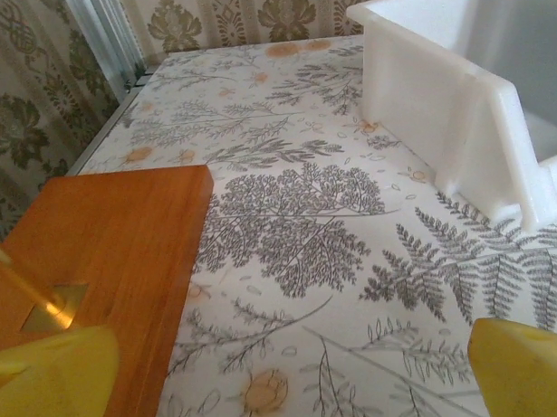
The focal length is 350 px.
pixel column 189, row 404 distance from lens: 15 cm.
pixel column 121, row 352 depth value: 16 cm.
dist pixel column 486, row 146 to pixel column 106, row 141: 30 cm.
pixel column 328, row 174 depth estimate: 25 cm.
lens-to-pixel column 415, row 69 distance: 20 cm.
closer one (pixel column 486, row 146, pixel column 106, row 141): Pixel column 486, row 146.
